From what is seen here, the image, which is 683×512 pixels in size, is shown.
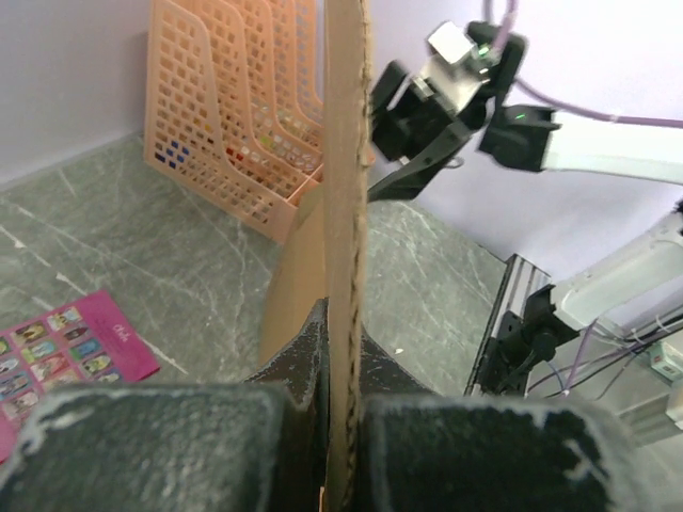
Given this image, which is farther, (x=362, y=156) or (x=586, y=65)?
(x=586, y=65)

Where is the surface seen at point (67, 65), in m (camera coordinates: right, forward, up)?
(-0.374, 0.566, 0.265)

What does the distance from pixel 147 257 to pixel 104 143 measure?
25.2 centimetres

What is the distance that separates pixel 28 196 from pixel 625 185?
3.217 feet

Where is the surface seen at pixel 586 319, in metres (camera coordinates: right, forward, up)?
(0.344, 0.580, -0.085)

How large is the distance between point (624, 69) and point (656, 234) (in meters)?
0.333

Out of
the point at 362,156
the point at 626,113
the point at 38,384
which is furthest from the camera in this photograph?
the point at 626,113

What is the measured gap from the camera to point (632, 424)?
73.6 cm

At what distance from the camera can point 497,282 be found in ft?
2.792

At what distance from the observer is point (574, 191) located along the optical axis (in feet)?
2.639

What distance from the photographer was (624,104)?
69.5cm

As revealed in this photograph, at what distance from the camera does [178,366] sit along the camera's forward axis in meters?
0.511

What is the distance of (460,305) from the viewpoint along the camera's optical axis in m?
0.765

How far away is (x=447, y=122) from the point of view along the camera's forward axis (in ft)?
1.357

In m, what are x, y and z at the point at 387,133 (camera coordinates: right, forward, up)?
(0.053, 0.469, 0.141)

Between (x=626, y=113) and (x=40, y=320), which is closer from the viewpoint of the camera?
(x=40, y=320)

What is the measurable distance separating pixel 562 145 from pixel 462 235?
1.513 feet

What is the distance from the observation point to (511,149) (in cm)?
47.0

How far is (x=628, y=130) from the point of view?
0.434m

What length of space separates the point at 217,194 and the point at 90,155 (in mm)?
213

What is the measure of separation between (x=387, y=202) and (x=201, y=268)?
431 millimetres

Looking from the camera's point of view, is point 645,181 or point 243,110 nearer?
point 243,110

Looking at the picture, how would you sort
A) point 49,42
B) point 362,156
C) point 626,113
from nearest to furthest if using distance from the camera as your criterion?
point 362,156 → point 49,42 → point 626,113
